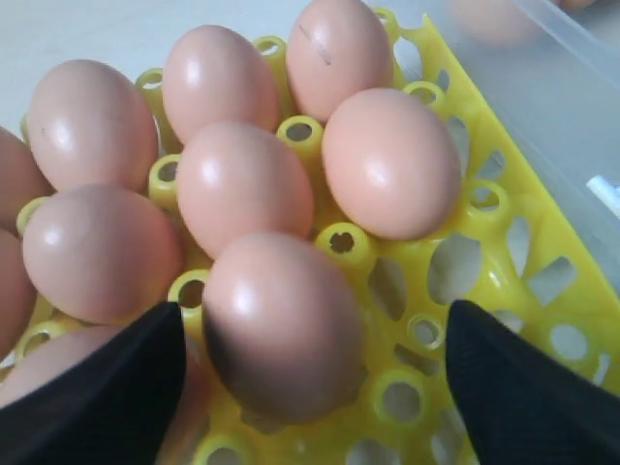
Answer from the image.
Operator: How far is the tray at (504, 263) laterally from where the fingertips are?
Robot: right: 6.0 cm
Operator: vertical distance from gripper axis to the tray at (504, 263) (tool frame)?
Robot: up: 0.3 cm
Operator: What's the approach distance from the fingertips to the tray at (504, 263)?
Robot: 3.5 cm
